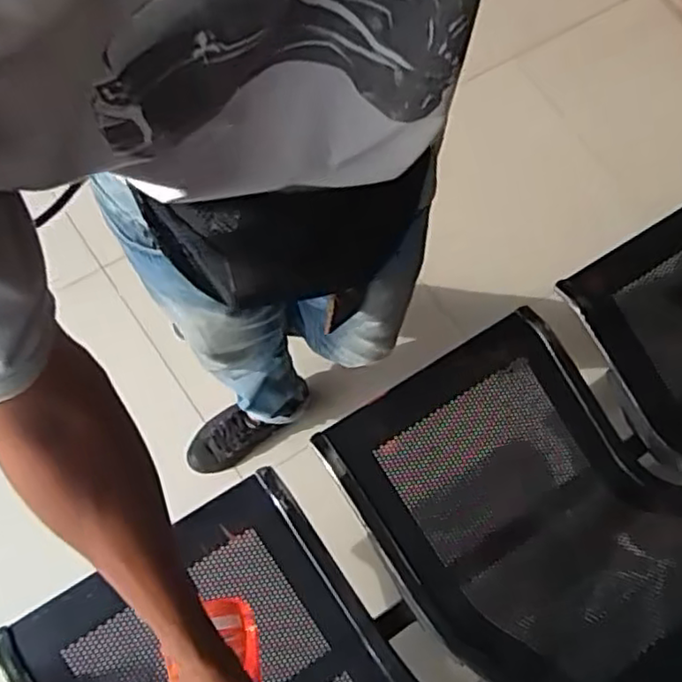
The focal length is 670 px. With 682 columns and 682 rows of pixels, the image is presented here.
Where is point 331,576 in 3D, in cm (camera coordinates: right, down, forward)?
(-1.1, 36.1, 95.4)

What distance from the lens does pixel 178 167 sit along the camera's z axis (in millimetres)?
463

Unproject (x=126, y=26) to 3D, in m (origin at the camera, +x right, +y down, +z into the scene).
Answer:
(-0.087, -0.125, 0.311)

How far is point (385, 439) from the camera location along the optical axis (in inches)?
40.49

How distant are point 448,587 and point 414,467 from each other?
7.56 inches

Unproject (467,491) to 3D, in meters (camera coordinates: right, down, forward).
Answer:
(0.210, 0.254, 1.041)

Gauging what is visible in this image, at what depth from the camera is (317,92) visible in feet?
1.378

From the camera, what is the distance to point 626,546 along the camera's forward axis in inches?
36.01

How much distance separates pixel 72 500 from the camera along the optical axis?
1.416 feet

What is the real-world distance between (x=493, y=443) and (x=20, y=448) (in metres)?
0.799

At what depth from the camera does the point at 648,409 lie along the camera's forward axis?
42.98 inches

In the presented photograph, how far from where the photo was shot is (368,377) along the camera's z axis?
1.497 meters

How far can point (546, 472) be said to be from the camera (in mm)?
1078

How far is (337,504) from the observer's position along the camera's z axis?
1.342 metres

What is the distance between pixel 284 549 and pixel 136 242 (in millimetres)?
515

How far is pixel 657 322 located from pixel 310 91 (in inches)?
58.50
